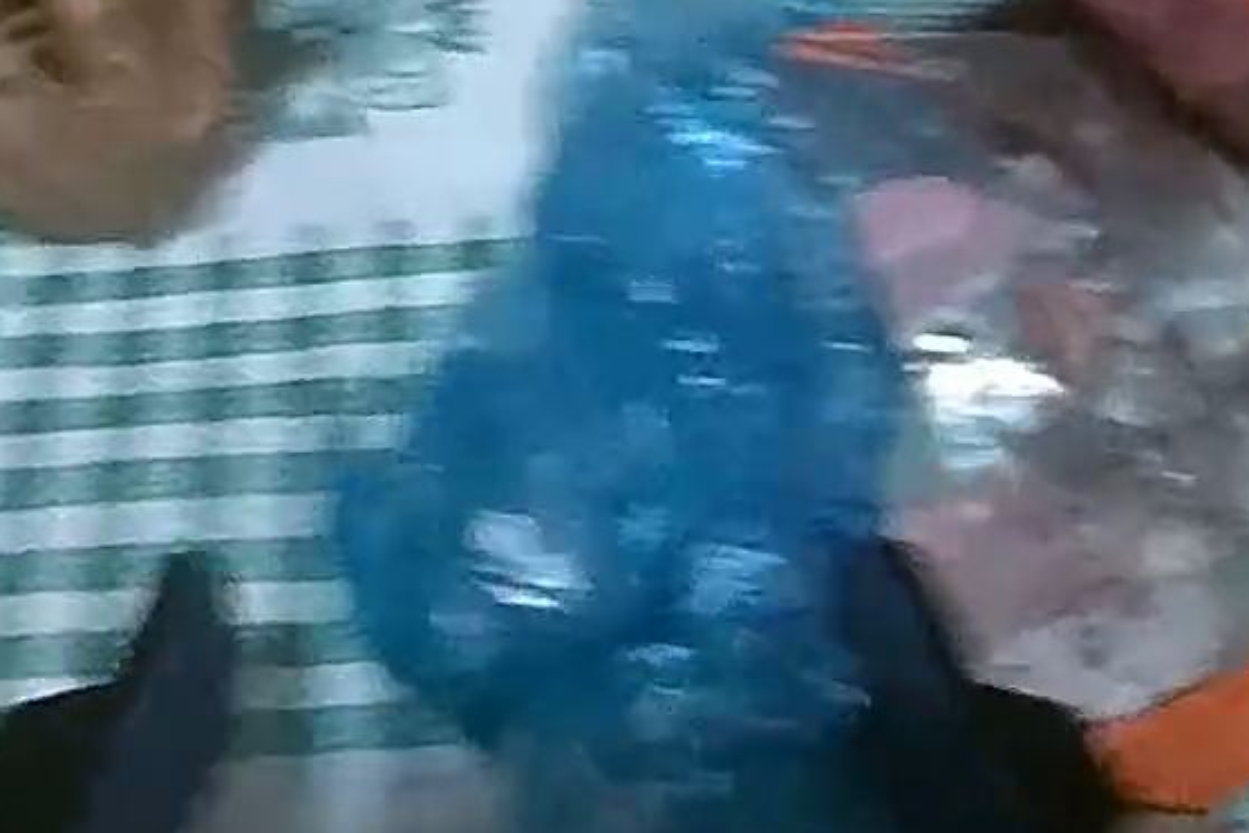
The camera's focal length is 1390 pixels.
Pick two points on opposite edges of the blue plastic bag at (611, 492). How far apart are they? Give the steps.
Physical size ≈ 4.7 cm
Opposite edges: (339, 488), (880, 496)
Size in pixels = √((880 − 339)² + (496 − 488)²) = 541 px
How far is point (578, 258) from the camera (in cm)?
13.3
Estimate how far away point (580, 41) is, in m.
0.202
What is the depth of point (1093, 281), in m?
0.136
